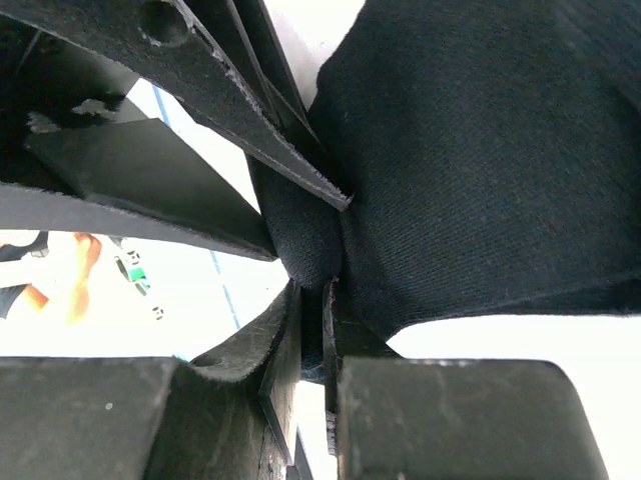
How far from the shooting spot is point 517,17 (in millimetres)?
78

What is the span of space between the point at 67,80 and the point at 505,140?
0.118 m

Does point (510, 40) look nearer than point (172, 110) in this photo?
Yes

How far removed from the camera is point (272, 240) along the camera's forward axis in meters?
0.141

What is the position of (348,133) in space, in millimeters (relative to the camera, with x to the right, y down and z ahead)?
(6, -34, 127)

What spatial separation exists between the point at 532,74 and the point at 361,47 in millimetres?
51

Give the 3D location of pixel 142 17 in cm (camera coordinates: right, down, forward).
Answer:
(-3.3, -4.0, 7.0)

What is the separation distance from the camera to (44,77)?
0.335ft

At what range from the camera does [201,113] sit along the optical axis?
0.293 feet

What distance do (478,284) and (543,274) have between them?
0.059 ft

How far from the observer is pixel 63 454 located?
1.14 inches

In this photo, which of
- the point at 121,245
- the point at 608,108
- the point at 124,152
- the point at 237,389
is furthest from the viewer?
the point at 121,245

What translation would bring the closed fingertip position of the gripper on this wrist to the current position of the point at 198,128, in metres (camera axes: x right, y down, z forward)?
(-0.076, -0.087, 0.096)

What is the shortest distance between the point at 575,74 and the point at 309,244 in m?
0.088

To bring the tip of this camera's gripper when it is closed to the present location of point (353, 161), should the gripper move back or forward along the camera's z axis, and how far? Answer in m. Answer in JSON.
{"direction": "back", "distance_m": 0.020}

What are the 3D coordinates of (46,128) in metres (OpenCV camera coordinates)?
(-0.073, -0.028, 0.100)

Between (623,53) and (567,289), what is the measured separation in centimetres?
4.9

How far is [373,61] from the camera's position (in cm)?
11.1

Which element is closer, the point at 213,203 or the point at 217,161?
the point at 213,203

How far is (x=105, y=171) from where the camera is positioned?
0.340 feet

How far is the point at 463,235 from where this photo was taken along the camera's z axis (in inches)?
4.12

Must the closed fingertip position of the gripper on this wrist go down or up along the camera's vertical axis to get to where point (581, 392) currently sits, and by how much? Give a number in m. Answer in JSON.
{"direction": "down", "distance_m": 0.022}

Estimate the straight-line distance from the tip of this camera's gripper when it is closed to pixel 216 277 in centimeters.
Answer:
19.7

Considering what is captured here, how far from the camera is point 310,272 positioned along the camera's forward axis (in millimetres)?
138

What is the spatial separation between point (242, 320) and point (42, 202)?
246mm

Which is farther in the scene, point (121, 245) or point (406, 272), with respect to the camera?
point (121, 245)

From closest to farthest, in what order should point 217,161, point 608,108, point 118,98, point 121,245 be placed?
point 608,108
point 118,98
point 217,161
point 121,245
